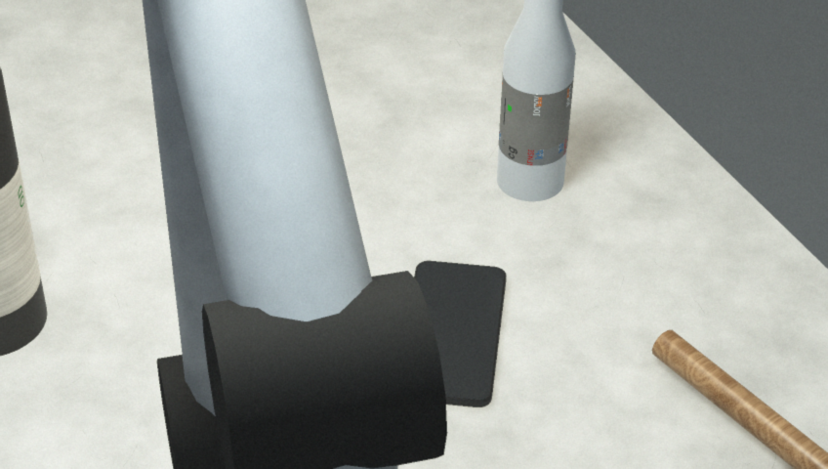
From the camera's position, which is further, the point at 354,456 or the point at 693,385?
the point at 693,385

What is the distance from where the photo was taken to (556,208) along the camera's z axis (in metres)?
1.402

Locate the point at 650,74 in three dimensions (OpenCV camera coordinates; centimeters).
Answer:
(44.1, -29.7, 299.5)

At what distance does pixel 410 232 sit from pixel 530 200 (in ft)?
0.372

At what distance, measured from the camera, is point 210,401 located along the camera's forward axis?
0.970 meters

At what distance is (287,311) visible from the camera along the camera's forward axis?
70.9cm

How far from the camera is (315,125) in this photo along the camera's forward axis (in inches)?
28.56

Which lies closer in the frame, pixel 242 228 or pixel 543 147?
pixel 242 228

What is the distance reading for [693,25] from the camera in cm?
312.2

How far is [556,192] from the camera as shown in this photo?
141.4cm

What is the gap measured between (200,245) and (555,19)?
1.696ft

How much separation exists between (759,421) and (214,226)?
1.926ft

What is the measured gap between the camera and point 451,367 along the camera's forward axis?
1242 millimetres

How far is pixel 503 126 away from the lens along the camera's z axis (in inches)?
54.24

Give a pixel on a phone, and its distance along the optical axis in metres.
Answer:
[465, 325], 1.277 metres

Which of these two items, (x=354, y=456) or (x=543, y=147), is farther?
(x=543, y=147)

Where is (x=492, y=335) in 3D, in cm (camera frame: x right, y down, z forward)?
(6.2, 8.0, 126.9)

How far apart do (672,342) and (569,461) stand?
13.3 centimetres
